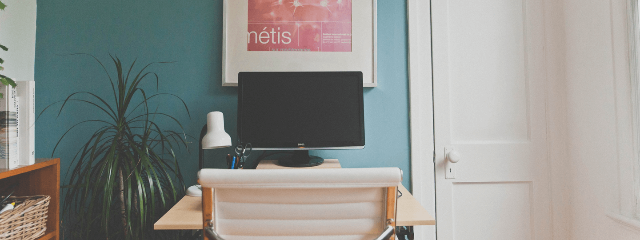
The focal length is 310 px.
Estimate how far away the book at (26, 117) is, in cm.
125.2
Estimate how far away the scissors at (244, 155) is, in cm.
137.7
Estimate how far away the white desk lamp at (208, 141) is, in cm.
125.1
